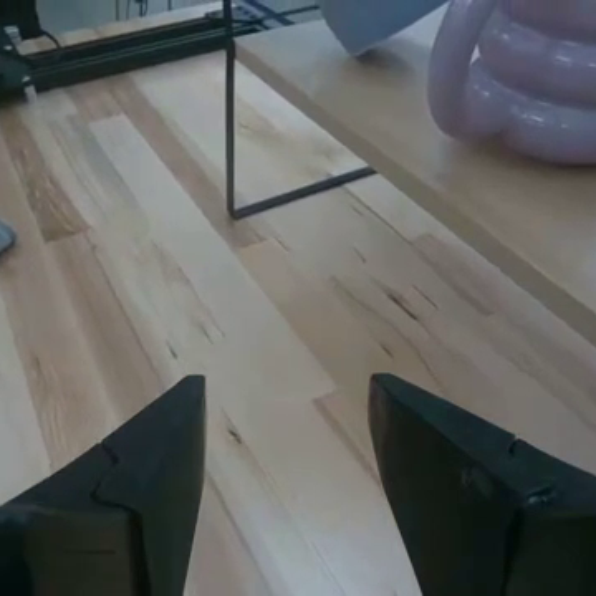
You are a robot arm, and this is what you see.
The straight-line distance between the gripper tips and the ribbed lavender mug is 196 mm.
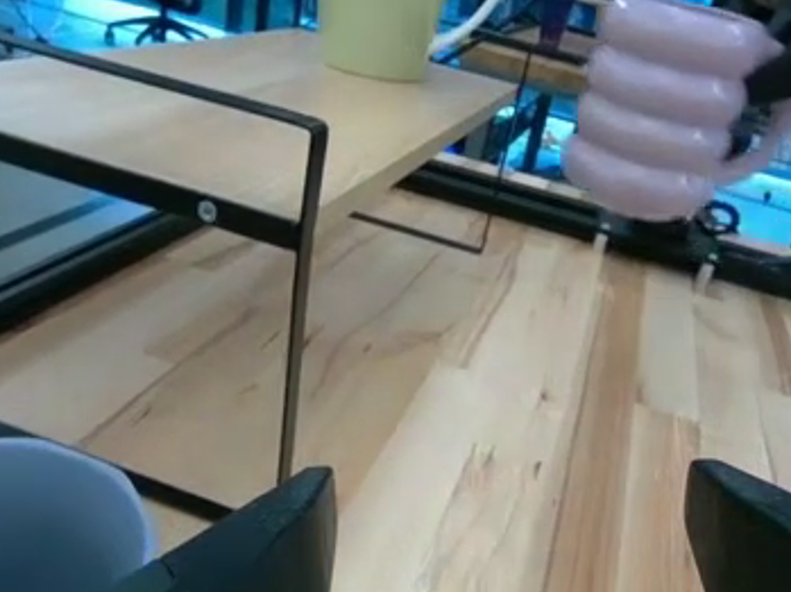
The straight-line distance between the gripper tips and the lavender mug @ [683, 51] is 323 mm.
